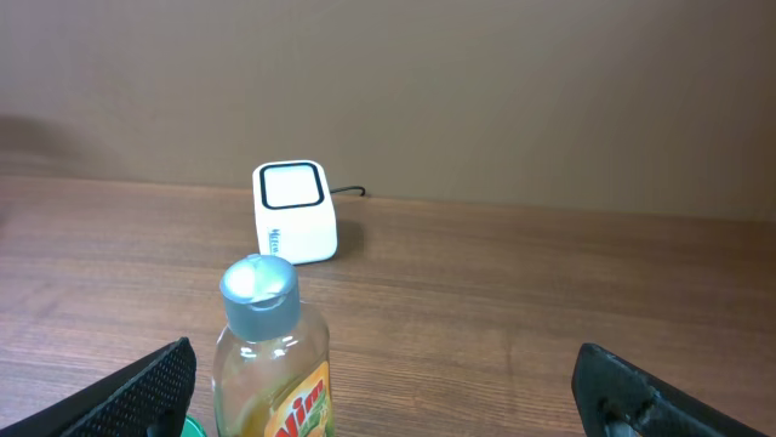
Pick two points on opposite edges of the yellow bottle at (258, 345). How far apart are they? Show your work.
Physical span ≈ 4.8 cm
Opposite edges: (217, 345), (327, 345)
Apparent span = 327 − 217 = 110 px
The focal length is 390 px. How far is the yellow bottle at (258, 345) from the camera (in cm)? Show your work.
Depth = focal length × physical span / apparent span = 390 × 4.8 / 110 = 17.0 cm
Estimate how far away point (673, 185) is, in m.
0.559
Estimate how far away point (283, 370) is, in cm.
16.5
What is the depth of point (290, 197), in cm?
46.7
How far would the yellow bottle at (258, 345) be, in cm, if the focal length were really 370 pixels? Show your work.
Depth = focal length × physical span / apparent span = 370 × 4.8 / 110 = 16.1 cm
